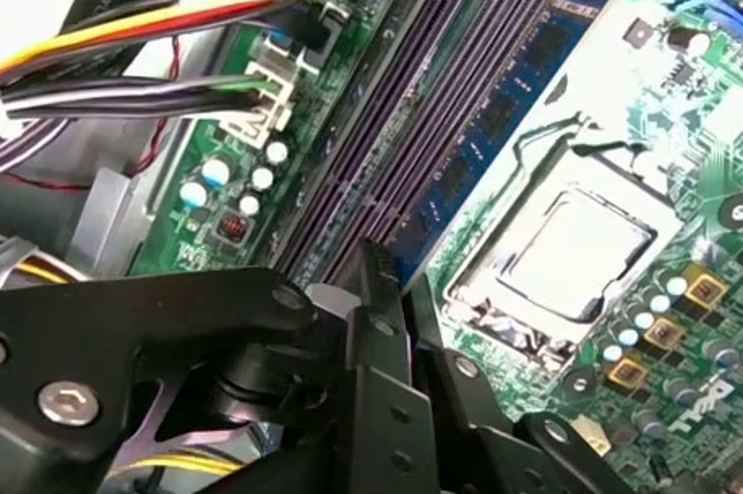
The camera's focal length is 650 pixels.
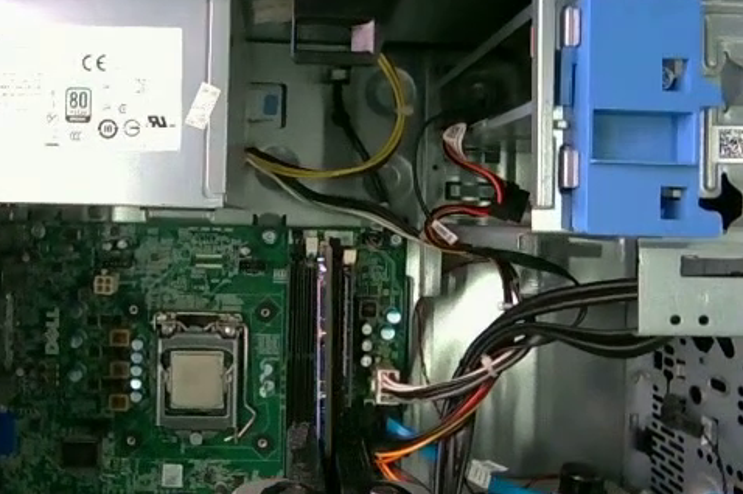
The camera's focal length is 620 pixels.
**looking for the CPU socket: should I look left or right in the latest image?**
Left

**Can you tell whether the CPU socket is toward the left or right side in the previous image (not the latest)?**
Right

